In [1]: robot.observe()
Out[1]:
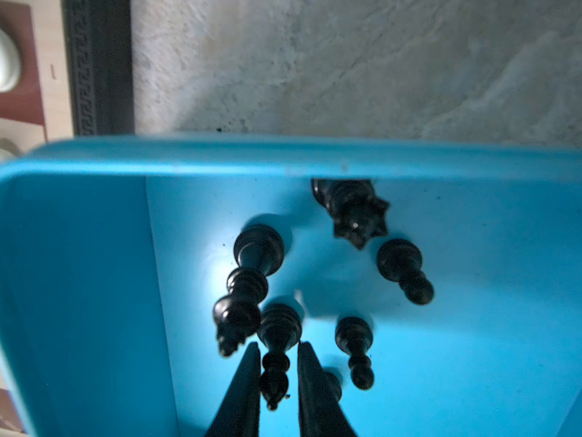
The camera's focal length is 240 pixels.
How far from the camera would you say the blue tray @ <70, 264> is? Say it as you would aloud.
Six centimetres.

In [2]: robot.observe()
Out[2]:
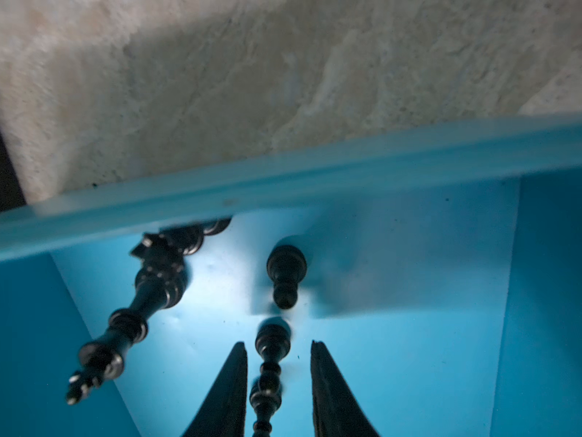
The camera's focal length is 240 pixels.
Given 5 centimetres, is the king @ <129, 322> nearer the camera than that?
No.

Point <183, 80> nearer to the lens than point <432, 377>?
Yes.

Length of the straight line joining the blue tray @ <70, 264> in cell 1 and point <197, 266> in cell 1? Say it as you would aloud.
Five centimetres.

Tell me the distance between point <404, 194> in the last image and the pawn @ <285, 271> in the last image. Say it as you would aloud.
Five centimetres.

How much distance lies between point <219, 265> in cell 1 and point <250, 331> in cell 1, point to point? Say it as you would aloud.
Five centimetres.

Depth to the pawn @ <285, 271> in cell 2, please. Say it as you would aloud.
Nine centimetres.

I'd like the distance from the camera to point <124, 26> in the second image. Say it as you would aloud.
Eight centimetres.

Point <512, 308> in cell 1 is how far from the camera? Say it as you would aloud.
Ten centimetres.

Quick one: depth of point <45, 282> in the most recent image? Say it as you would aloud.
Nine centimetres.

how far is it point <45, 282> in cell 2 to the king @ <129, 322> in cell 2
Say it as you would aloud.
Five centimetres.

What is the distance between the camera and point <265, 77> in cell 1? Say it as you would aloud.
Eight centimetres.

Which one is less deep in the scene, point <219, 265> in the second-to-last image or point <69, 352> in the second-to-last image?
Point <69, 352> in the second-to-last image.

